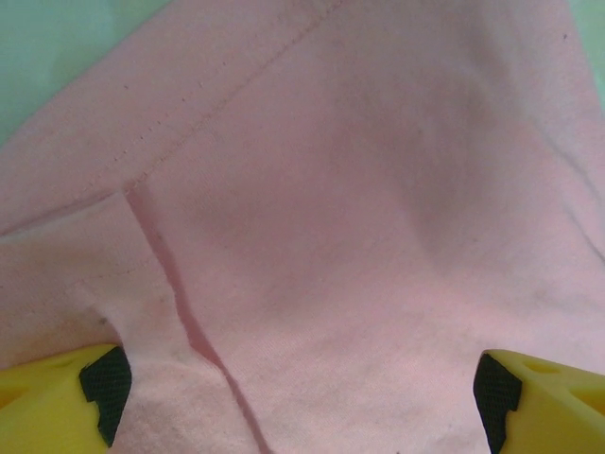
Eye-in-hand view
Q1. How far must I push the gripper forward so the fingertips line up with the pink cloth located at x=309, y=202? Use centimeters. Leave out the unit.
A1. 2.7

Q2. How much lateral travel brings the tool tip in line with the pink cloth located at x=309, y=202? Use centimeters. Leave out the unit. Use signs: + is right.
A2. 0.3

